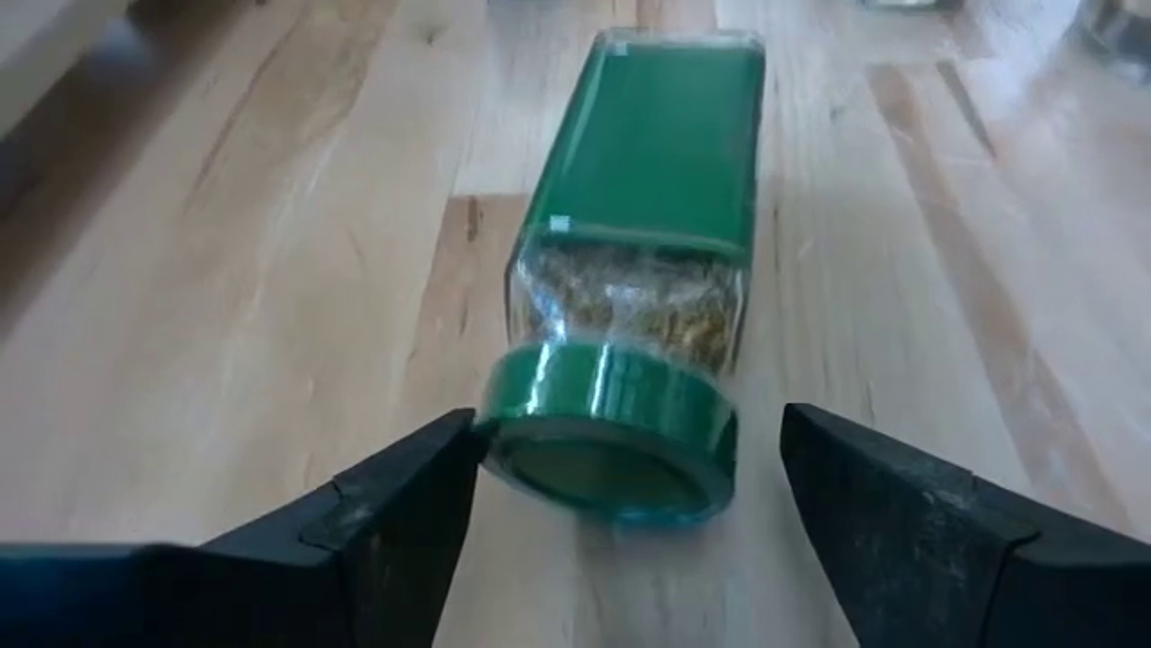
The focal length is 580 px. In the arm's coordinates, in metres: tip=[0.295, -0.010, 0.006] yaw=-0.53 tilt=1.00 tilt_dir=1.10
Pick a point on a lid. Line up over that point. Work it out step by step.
Lid: pixel (603, 423)
Where the gripper would land: (633, 430)
Gap right in the picture: about -0.005 m
Gap up in the picture: about -0.012 m
Picture right, in the arm's axes = (cos(yaw), sin(yaw)) = (cos(-0.53), sin(-0.53)) = (0.863, -0.506)
Picture up, in the arm's axes = (-sin(yaw), cos(yaw)) = (0.506, 0.863)
Move = gap right * picture right + gap up * picture up = -0.005 * (0.863, -0.506) + (-0.012) * (0.506, 0.863) = (-0.010, -0.008) m
Goal = tip + move = (0.295, -0.010) + (-0.010, -0.008) = (0.285, -0.018) m
Distance to move = sqrt((-0.010)^2 + (-0.008)^2) = 0.013 m
Already lined up (within 0.02 m)? 0.013 < 0.02, so yes
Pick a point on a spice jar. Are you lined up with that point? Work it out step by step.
Spice jar: pixel (630, 236)
Where the gripper would land: (633, 430)
Gap right in the picture: about 0.001 m
Gap up in the picture: about 0.022 m
Picture right, in the arm's axes = (cos(yaw), sin(yaw)) = (cos(-0.53), sin(-0.53)) = (0.863, -0.506)
Picture up, in the arm's axes = (-sin(yaw), cos(yaw)) = (0.506, 0.863)
Move = gap right * picture right + gap up * picture up = 0.001 * (0.863, -0.506) + 0.022 * (0.506, 0.863) = (0.012, 0.018) m
Goal = tip + move = (0.295, -0.010) + (0.012, 0.018) = (0.307, 0.008) m
Distance to move = sqrt(0.012^2 + 0.018^2) = 0.022 m
Lined up (within 0.02 m)? 0.022 >= 0.02, so no
